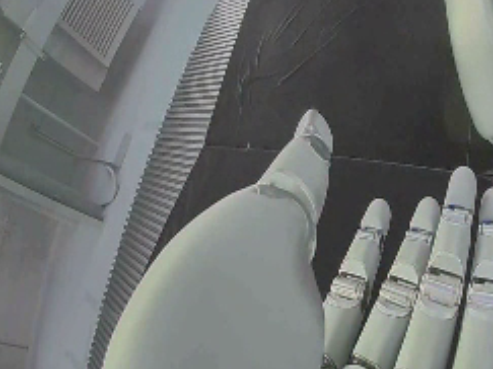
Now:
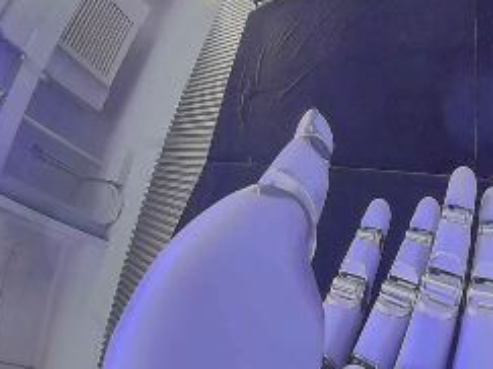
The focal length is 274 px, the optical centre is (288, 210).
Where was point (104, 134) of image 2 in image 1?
[101, 115]
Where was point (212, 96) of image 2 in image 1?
[211, 80]
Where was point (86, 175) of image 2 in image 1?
[82, 155]
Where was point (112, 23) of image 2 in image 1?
[112, 3]
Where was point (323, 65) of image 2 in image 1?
[323, 55]
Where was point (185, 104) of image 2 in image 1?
[183, 87]
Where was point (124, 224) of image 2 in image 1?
[120, 205]
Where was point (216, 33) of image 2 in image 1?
[216, 17]
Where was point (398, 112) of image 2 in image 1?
[395, 105]
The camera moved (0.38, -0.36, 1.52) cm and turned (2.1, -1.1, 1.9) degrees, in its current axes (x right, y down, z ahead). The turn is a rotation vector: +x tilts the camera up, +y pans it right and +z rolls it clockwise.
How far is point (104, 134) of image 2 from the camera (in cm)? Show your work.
In image 1: (101, 115)
Lens distortion: too large to triangulate
Depth by eye ≈ 170.5 cm
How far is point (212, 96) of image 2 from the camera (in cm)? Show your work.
In image 1: (211, 80)
Lens distortion: too large to triangulate
Depth by eye ≈ 130.0 cm
